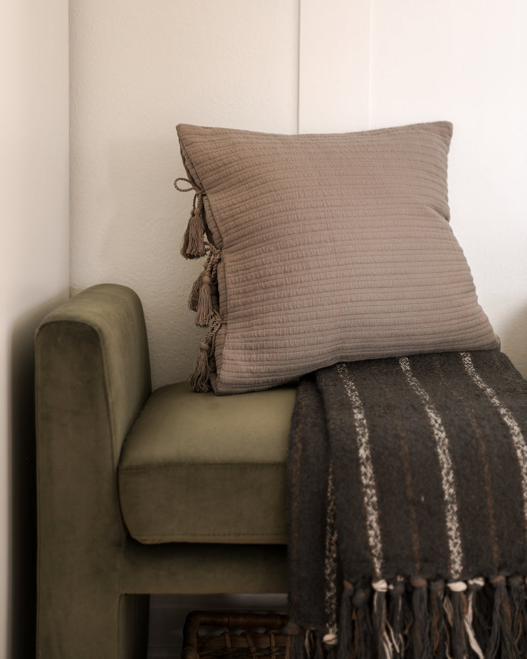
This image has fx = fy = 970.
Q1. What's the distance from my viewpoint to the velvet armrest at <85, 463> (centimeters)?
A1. Roughly 140.3 centimeters from the viewpoint.

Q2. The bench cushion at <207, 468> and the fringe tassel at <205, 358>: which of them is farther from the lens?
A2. Looks like the fringe tassel.

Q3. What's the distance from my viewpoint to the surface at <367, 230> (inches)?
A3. The surface at <367, 230> sits about 64.4 inches away.

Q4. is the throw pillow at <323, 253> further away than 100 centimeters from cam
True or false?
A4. True.

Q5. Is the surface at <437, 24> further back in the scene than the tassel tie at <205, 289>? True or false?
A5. True.

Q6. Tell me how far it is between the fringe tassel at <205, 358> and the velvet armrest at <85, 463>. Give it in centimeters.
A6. It comes to 33.0 centimeters.

